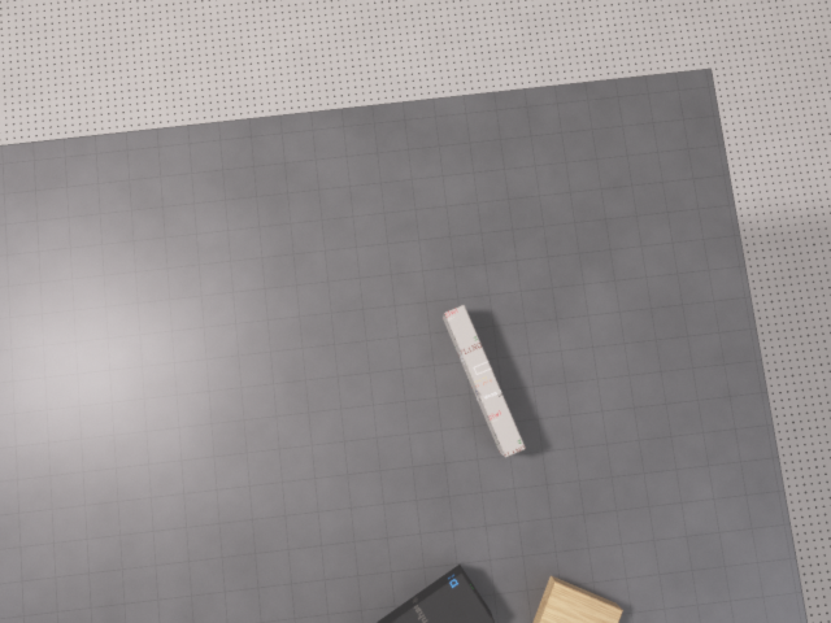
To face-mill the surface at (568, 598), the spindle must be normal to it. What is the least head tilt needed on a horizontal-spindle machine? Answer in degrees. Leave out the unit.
90
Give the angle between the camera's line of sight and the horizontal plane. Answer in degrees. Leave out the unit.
83
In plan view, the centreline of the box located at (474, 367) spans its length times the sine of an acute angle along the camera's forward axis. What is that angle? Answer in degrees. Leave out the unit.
67
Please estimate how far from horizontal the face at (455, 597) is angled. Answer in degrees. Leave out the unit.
0
